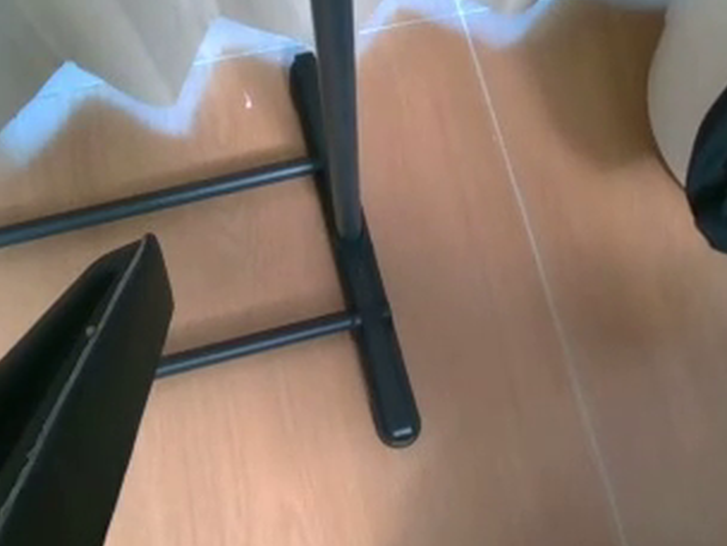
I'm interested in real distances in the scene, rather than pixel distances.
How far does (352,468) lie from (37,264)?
37.0cm

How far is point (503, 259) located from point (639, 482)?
0.25 m

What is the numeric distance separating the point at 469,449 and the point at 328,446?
0.13 meters

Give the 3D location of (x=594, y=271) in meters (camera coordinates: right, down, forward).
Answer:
(0.233, -0.002, 0.784)

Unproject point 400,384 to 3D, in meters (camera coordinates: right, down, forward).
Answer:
(0.035, 0.101, 0.722)

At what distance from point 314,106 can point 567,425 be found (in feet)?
1.32

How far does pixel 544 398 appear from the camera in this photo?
0.75 meters

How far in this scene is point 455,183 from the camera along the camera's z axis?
2.673 ft

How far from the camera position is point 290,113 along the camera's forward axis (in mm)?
837

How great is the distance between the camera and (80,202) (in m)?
0.82

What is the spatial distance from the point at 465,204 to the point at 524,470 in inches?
10.69

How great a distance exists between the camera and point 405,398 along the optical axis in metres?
0.72

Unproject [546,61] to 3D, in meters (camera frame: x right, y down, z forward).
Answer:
(0.201, -0.233, 0.857)

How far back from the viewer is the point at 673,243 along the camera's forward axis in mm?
792

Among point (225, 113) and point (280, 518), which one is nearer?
point (280, 518)

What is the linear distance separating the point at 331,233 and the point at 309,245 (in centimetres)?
2.6

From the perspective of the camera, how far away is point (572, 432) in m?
0.74

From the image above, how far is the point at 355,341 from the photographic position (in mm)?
762

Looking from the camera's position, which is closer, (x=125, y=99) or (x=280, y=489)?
(x=280, y=489)

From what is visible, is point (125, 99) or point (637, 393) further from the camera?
point (125, 99)

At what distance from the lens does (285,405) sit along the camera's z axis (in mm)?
747
